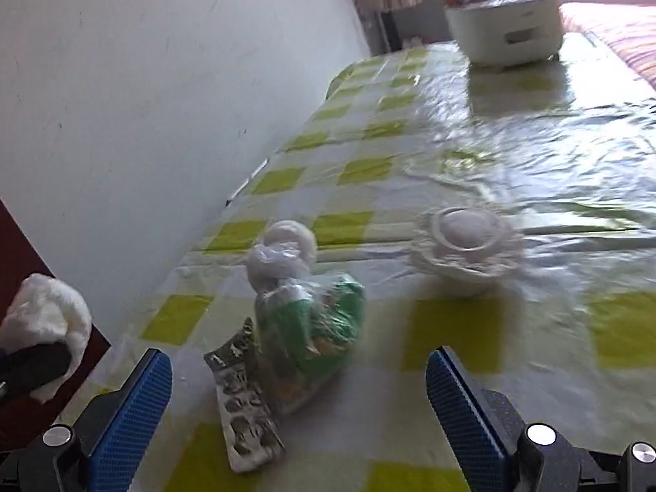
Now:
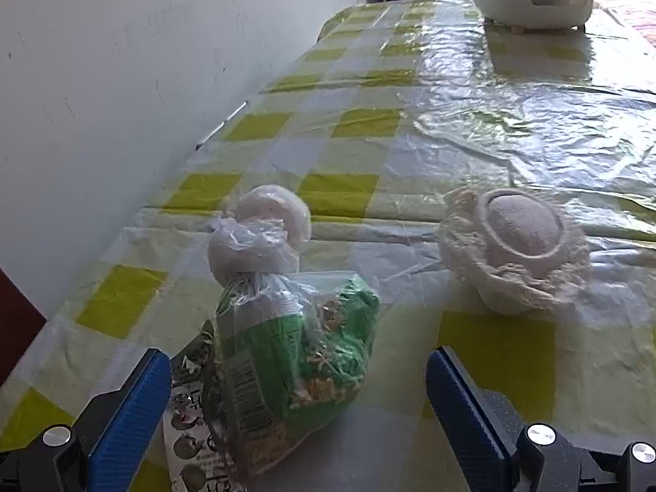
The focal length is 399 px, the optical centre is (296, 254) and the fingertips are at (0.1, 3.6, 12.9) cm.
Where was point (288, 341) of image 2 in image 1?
[301, 316]
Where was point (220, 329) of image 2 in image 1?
[257, 318]
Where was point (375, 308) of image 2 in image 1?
[360, 295]
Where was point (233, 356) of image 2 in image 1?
[265, 331]
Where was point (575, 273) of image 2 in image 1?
[506, 258]
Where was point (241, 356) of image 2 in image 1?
[271, 330]
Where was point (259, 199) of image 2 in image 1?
[278, 230]
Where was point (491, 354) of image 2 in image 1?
[451, 325]
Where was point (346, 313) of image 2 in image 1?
[339, 296]
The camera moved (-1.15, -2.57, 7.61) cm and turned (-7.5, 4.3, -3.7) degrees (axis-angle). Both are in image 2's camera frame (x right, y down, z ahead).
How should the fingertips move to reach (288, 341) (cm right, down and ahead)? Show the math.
Same point in image 1: (301, 316)
Lens distortion: small
With the camera's turn undone = (301, 316) rotated by (7.5, -4.3, 3.7) degrees = (269, 263)
Parallax in y = 263 - 341 = -78 px
Pixels from centre = 263 - 254 = 9 px
Depth = (focal length * move down - pixels from centre * move ahead) / parallax = (399 * (-2.57) - 9 * 7.61) / (-78) = (-1025.43 - 68.49) / (-78) = -1093.92 / (-78) = 14.0 cm
Right of the camera = (x - centre x) * depth / focal length = (288 - 296) * 14.0 / 399 = -0.3 cm
Down from the camera = (y - centre y) * depth / focal length = (341 - 254) * 14.0 / 399 = 3.1 cm
Offset = (right, down, depth) - fingertips = (-0.3, 3.1, 14.0) - (0.1, 3.6, 12.9) = (-0.4, -0.5, 1.1) cm
Is that point where the fingertips would close? maybe
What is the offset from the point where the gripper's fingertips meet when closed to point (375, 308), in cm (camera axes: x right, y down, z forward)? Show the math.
Same point in image 1: (360, 295)
Lens distortion: small
With the camera's turn undone = (360, 295) rotated by (7.5, -4.3, 3.7) degrees = (328, 246)
Parallax in y = 246 - 308 = -62 px
Pixels from centre = 246 - 254 = -8 px
Depth = (focal length * move down - pixels from centre * move ahead) / parallax = (399 * (-2.57) - (-8) * 7.61) / (-62) = (-1025.43 - (-60.88)) / (-62) = -964.55 / (-62) = 15.6 cm
Right of the camera = (x - centre x) * depth / focal length = (375 - 296) * 15.6 / 399 = 3.1 cm
Down from the camera = (y - centre y) * depth / focal length = (308 - 254) * 15.6 / 399 = 2.1 cm
Offset = (right, down, depth) - fingertips = (3.1, 2.1, 15.6) - (0.1, 3.6, 12.9) = (3.0, -1.5, 2.7) cm
Is that point where the fingertips would close? no
